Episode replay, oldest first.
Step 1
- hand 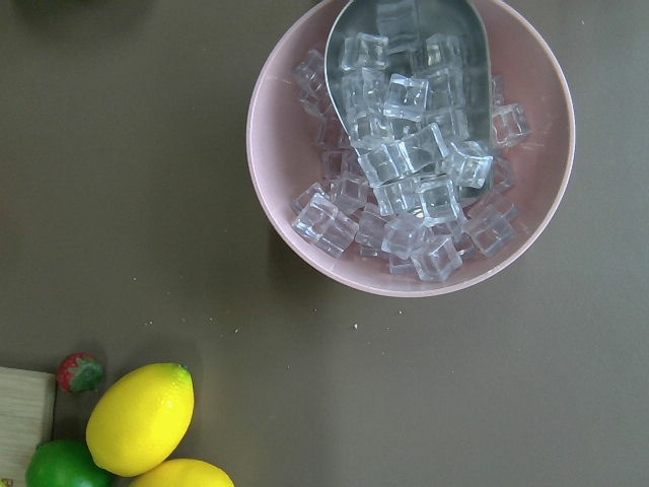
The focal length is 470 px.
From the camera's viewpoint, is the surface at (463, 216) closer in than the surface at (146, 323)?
Yes.
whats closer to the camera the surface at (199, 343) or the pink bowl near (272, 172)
The pink bowl near (272, 172).
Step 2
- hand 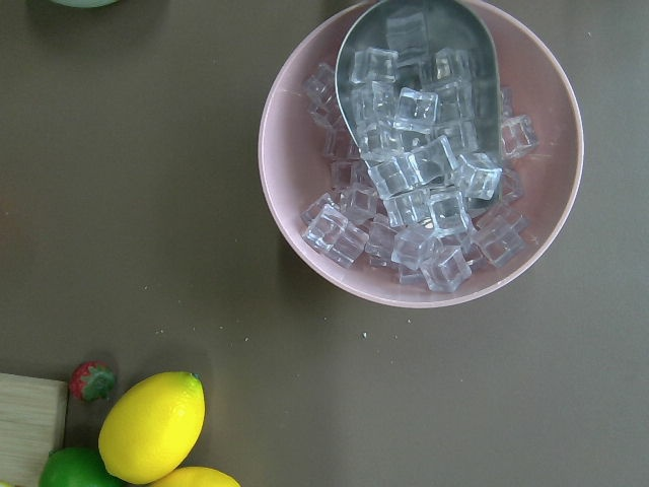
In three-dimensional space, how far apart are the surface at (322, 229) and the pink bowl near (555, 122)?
About 16.7 centimeters.
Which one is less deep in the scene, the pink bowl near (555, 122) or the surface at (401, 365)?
The pink bowl near (555, 122).
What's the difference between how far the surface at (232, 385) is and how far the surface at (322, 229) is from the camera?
About 6.9 centimeters.
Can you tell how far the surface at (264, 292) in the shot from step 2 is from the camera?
About 39.3 centimeters.
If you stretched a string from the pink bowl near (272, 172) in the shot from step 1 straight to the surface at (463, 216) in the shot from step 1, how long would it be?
About 13.0 centimeters.
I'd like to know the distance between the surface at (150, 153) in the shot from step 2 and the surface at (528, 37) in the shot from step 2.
About 30.6 centimeters.
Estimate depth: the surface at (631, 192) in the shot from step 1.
About 36.8 centimeters.
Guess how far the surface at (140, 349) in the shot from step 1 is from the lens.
About 39.4 centimeters.
